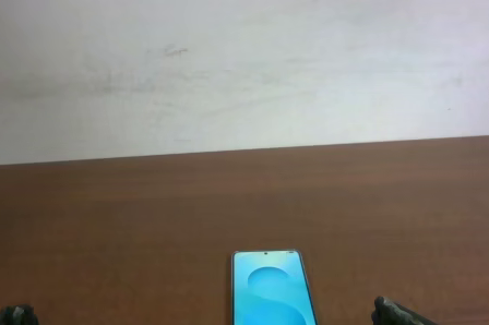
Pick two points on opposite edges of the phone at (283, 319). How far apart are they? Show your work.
Real size ~ 6.8 cm
Edges: (233, 319), (315, 319)
Size in pixels = 315 - 233 = 82 px
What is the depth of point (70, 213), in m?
0.475
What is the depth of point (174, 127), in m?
0.598
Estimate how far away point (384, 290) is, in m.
0.321
